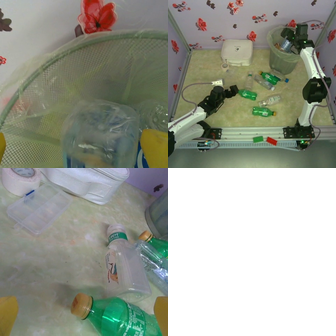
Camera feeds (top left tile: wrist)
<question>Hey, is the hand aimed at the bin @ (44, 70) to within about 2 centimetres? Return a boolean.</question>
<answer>False</answer>
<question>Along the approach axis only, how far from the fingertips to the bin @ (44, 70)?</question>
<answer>It's 10.7 centimetres.</answer>
